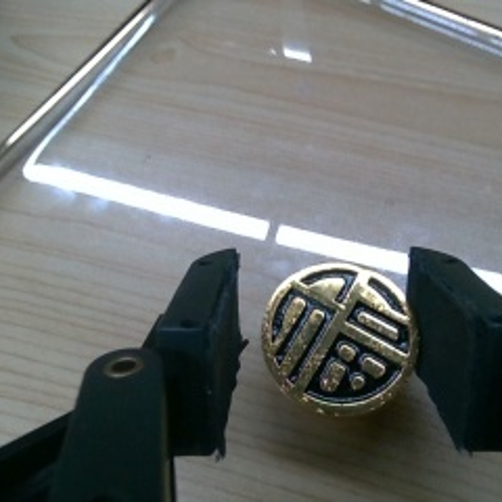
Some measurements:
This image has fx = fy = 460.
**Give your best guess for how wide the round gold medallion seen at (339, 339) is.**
around 3 centimetres

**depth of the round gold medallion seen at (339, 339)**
around 9 centimetres

